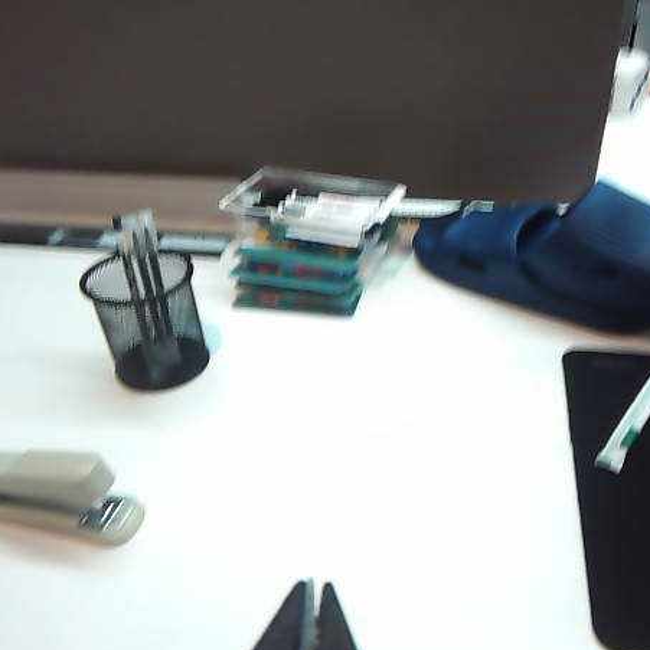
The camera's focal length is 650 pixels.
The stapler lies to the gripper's left.
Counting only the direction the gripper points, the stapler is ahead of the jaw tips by 10.8 inches.
